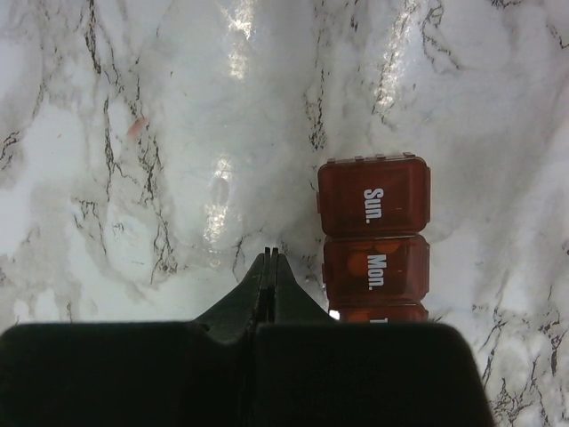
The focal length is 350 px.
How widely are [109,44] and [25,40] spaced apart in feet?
0.131

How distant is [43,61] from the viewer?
0.501ft

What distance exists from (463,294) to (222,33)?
15.2 cm

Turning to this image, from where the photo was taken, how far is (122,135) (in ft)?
0.516

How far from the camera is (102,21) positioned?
14.4cm

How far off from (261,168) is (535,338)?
5.75 inches

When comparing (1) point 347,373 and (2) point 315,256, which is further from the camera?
(2) point 315,256

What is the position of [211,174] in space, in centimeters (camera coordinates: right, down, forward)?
(-3.4, -1.8, 15.7)

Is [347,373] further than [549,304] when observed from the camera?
No

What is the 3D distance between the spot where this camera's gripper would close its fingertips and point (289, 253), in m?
0.015

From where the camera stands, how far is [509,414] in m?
0.170

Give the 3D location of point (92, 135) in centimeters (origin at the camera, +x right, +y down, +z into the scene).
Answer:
(-8.9, -3.7, 15.9)

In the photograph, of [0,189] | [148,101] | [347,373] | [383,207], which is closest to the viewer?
[347,373]

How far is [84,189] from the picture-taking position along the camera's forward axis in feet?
0.550

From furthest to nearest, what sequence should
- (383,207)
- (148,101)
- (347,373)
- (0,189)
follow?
(0,189), (148,101), (383,207), (347,373)

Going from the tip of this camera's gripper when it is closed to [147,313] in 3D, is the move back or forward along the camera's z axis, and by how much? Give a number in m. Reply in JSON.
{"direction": "forward", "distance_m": 0.034}

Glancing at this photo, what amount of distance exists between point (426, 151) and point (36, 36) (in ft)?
0.569

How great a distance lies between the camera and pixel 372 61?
0.135m

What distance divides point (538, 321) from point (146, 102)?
199 millimetres

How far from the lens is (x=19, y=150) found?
167mm

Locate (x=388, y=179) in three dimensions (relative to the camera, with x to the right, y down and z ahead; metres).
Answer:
(0.035, -0.013, 0.122)

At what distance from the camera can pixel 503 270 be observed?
15.1 centimetres

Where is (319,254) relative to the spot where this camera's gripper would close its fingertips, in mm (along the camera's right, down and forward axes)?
(21, -2, 11)

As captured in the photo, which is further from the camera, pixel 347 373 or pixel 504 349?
pixel 504 349

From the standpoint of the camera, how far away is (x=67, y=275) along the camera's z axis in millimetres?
183

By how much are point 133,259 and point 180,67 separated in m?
0.095

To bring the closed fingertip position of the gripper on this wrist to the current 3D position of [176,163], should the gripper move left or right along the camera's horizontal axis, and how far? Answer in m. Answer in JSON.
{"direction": "left", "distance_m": 0.044}
